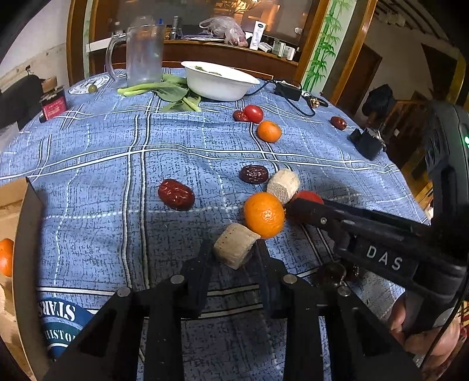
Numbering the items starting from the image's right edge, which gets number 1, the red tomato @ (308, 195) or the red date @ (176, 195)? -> the red tomato
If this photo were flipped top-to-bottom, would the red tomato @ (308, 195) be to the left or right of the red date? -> right
